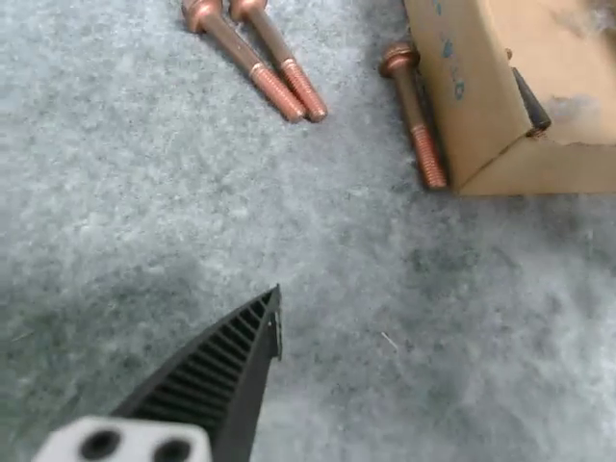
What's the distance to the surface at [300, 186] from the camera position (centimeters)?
19.1 cm.
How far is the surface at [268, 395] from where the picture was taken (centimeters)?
15.7 cm.
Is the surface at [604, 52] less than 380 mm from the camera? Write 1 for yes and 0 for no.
1
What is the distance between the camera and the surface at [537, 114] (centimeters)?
21.2 cm.
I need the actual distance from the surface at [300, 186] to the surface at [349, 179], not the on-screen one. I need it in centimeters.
2.3 cm.
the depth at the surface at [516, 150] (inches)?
6.7 in.
